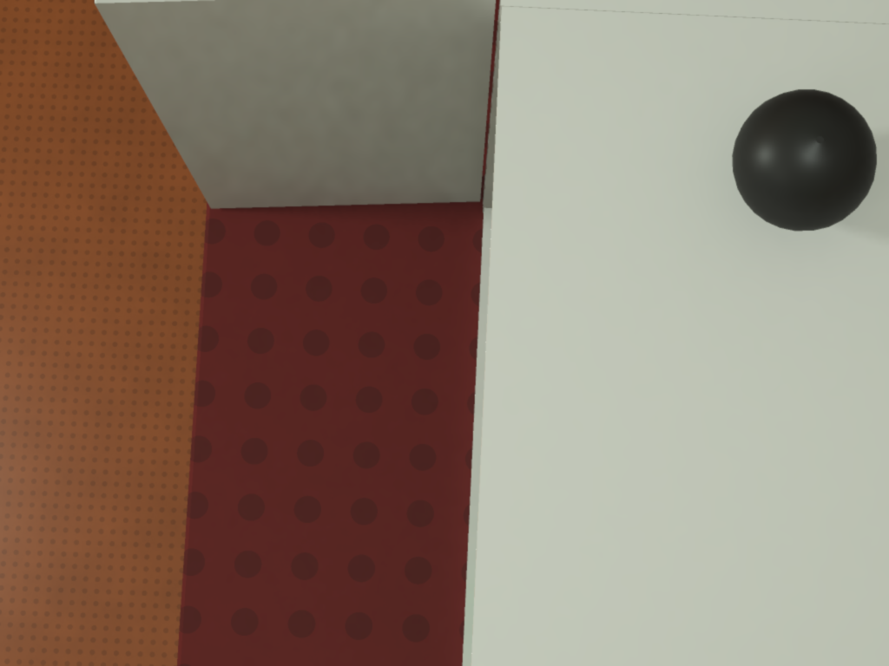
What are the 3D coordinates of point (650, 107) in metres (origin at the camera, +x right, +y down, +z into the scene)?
(0.066, -0.072, 0.515)

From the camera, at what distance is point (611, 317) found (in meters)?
0.50

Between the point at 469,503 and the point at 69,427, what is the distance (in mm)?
862

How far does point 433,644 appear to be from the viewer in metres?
0.75

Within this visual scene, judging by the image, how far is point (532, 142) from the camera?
1.684 ft

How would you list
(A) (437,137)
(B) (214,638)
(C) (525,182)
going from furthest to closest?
(B) (214,638) → (A) (437,137) → (C) (525,182)

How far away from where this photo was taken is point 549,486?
0.49 meters

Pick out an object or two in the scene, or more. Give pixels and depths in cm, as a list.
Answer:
- ball [804,159]: 46.9 cm

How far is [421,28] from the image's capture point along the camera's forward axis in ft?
1.81

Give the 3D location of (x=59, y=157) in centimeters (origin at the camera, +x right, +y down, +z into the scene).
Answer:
(-37.7, -17.2, 158.5)

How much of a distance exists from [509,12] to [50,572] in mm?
1115

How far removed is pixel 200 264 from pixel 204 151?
0.89m

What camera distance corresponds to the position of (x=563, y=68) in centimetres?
51.8

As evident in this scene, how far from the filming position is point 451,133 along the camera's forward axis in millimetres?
672

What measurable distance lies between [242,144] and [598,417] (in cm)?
24.8

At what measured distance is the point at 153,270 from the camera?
5.135ft

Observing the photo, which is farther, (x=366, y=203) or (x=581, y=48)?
(x=366, y=203)
